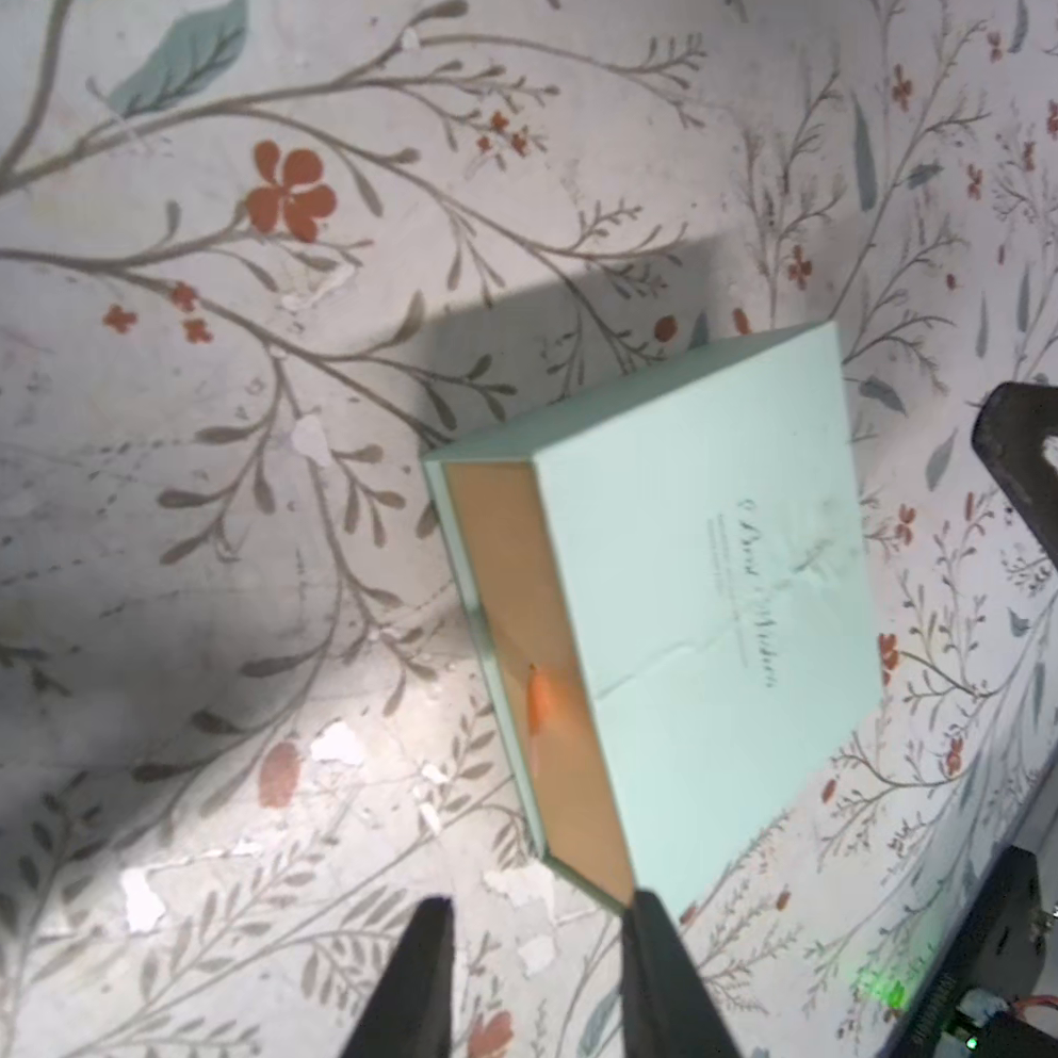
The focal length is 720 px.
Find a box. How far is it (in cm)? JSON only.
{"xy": [651, 518], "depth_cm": 12.7}
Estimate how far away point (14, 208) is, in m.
0.10
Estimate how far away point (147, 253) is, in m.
0.11
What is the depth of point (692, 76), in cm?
18.0
